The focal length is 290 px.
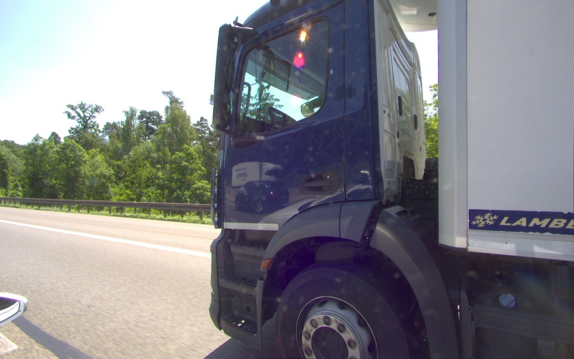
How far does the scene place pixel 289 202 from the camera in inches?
84.2

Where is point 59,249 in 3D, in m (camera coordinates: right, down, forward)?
(-5.52, 1.49, 7.12)

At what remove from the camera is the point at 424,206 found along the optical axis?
234 cm

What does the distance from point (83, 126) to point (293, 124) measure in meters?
77.0

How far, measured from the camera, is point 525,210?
1.32 meters

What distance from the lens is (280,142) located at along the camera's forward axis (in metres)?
2.18

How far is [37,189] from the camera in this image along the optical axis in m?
49.5

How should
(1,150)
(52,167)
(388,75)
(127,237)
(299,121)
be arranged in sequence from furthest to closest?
(1,150) → (52,167) → (127,237) → (299,121) → (388,75)

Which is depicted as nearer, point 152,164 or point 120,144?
point 152,164

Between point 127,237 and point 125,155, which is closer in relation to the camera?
point 127,237

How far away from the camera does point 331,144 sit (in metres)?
1.96

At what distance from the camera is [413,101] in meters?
2.20

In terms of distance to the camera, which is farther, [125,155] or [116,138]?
[116,138]

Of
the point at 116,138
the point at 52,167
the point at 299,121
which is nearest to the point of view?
the point at 299,121

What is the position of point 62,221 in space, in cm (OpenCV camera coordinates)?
(-1016, 158, 1326)

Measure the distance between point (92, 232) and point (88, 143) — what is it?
52.9 m

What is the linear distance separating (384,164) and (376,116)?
0.29m

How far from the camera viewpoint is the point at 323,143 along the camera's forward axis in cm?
197

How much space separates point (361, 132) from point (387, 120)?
168 millimetres

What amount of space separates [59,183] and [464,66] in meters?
68.1

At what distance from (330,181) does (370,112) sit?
50 centimetres

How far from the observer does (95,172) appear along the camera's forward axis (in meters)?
34.7

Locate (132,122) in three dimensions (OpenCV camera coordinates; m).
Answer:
(-27.92, -10.84, 52.92)
